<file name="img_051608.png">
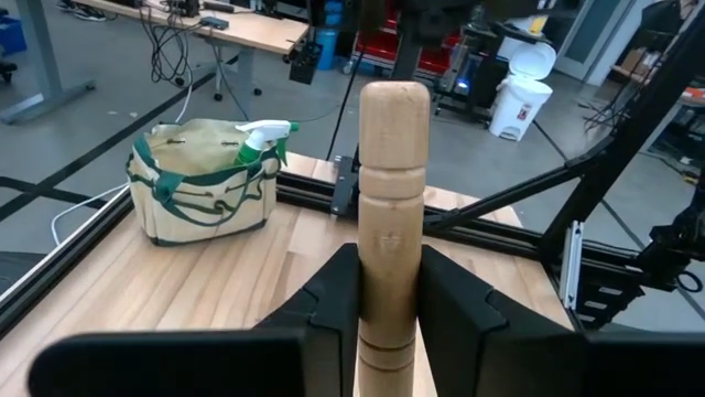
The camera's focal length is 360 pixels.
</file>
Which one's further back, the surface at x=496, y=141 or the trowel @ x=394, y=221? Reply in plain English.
Probably the surface at x=496, y=141.
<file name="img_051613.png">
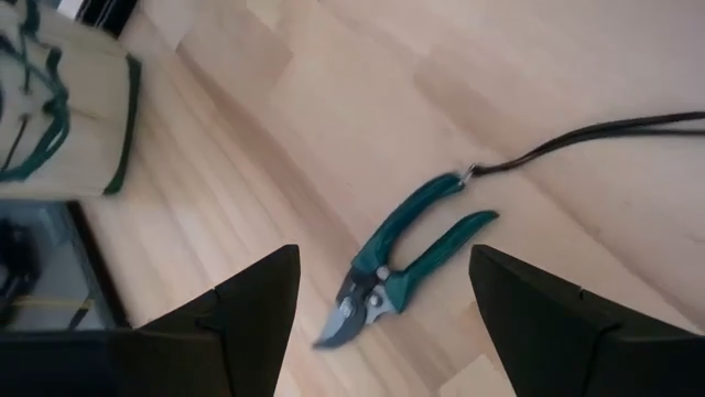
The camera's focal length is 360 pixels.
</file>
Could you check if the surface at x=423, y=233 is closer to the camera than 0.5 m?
yes
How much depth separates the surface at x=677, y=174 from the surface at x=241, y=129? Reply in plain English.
About 0.15 m further away.
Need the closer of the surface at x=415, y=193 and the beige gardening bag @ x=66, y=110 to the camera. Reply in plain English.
The surface at x=415, y=193, by the look of it.
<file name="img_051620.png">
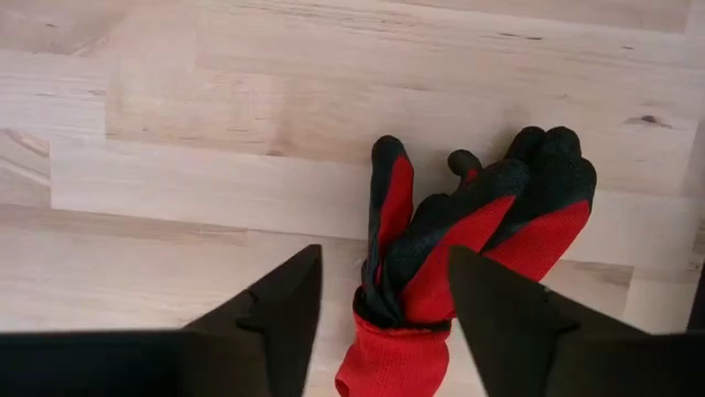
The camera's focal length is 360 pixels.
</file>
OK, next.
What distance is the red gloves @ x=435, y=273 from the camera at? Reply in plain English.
I'd say 0.16 m.
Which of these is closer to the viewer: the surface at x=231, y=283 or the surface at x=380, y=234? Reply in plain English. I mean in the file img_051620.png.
I'd say the surface at x=380, y=234.
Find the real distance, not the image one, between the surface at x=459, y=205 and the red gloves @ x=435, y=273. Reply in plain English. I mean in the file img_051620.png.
Around 0.03 m, point to point.
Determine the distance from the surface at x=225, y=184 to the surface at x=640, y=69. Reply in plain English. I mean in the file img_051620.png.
About 0.26 m, straight-line.
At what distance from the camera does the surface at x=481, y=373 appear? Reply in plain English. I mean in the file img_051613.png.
Approximately 0.22 m.
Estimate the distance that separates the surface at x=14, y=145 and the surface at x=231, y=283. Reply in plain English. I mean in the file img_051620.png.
It's about 0.16 m.
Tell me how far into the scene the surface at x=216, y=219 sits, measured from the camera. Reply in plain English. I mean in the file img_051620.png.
The surface at x=216, y=219 sits about 0.22 m away.
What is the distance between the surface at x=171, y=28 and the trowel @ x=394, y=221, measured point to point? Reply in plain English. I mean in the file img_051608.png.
~1.98 m
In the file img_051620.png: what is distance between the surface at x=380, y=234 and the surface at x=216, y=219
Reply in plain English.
The distance is about 0.11 m.
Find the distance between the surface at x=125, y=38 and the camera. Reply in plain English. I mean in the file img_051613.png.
I'd say 0.45 m.
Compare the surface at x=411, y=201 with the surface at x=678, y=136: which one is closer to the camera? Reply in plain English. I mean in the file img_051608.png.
I'd say the surface at x=411, y=201.
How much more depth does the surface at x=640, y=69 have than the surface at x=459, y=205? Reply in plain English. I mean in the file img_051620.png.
Just about 0.05 m.
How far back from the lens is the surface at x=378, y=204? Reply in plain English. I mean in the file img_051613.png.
0.26 m, roughly.
